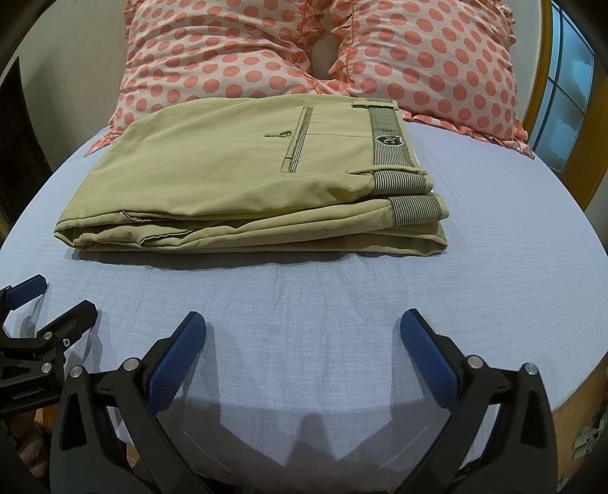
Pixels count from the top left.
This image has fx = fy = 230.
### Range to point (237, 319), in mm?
112 millimetres.

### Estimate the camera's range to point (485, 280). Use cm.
12.3 centimetres.

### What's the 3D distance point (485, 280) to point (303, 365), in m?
0.129 metres.

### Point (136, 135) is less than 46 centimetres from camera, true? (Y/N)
Y.

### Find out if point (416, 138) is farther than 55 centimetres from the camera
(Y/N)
N.

